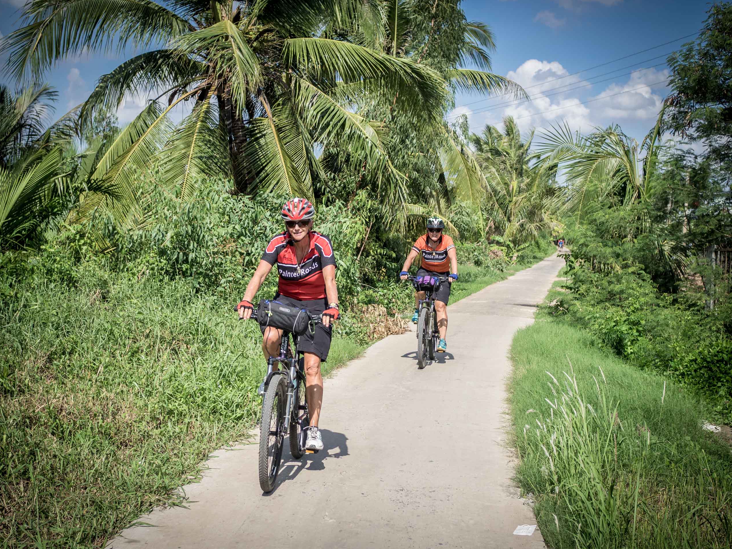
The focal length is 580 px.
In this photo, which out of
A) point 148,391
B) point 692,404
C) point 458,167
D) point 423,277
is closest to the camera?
point 148,391

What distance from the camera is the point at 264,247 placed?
30.0 ft

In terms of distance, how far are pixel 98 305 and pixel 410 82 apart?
6.59 m

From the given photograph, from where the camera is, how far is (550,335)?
10127 mm

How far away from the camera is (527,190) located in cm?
3608

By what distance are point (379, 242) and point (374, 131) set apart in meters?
4.13

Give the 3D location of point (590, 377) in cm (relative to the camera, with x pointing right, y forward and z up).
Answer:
(267, 683, -123)

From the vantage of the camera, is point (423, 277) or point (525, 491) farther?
point (423, 277)

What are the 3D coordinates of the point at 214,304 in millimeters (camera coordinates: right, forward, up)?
(-2291, 8691, -454)

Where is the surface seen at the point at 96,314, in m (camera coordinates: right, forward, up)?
(-3.18, 6.80, -0.47)

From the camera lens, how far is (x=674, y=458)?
4527 millimetres

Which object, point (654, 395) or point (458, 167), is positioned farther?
point (458, 167)

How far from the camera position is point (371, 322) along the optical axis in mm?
11054

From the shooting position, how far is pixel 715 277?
10006 millimetres

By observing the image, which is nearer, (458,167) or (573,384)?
(573,384)

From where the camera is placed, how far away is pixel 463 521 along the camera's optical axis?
3688mm

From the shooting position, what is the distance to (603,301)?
11742 mm

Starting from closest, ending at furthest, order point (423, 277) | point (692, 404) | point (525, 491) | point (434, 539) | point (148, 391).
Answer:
point (434, 539)
point (525, 491)
point (148, 391)
point (692, 404)
point (423, 277)

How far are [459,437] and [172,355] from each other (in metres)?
3.27

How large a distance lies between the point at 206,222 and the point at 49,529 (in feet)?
19.5

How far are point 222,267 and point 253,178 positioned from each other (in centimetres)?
280

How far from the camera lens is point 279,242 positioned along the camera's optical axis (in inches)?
183

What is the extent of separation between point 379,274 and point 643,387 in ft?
27.3
